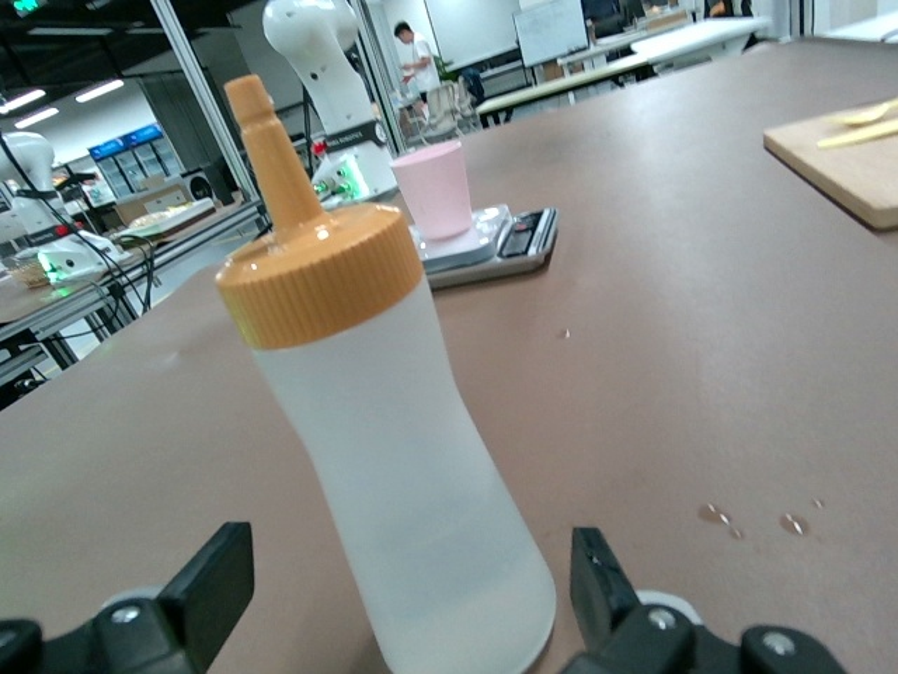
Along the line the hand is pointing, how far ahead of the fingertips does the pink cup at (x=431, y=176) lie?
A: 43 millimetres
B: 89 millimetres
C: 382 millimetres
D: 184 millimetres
C
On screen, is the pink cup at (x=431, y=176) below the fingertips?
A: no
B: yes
A
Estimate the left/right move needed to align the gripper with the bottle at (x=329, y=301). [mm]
Left by 17 millimetres.
